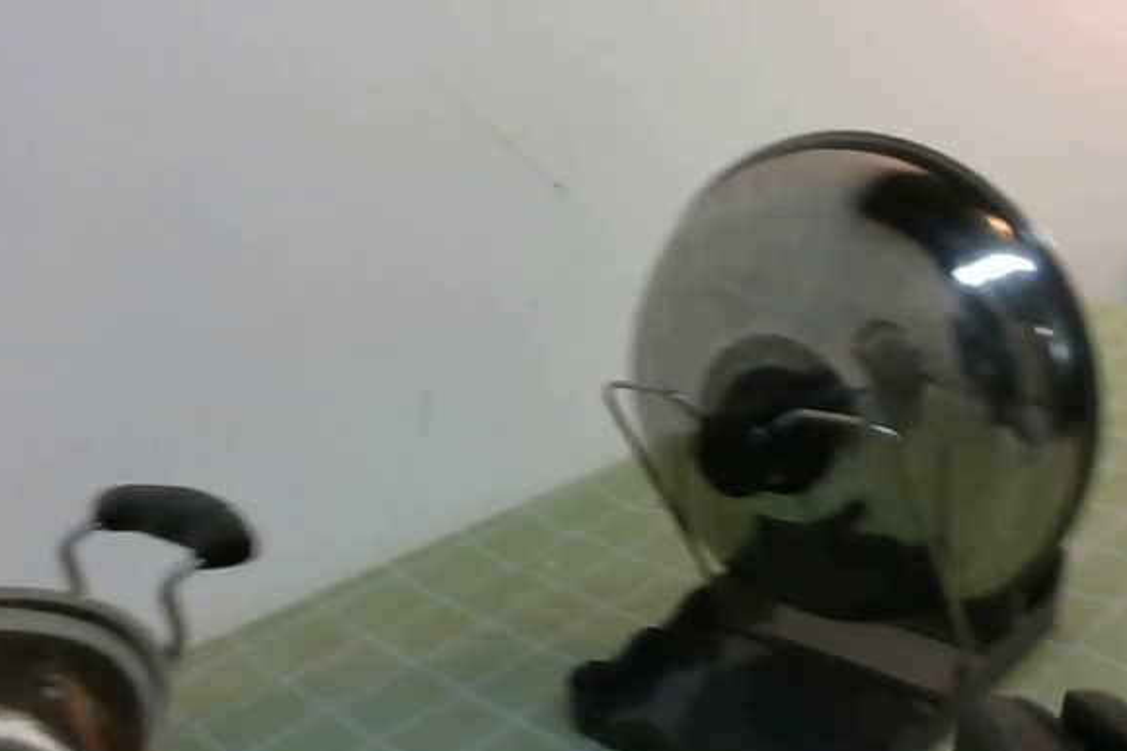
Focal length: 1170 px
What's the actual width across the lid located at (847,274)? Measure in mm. About 190 millimetres
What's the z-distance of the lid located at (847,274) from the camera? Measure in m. About 0.447 metres
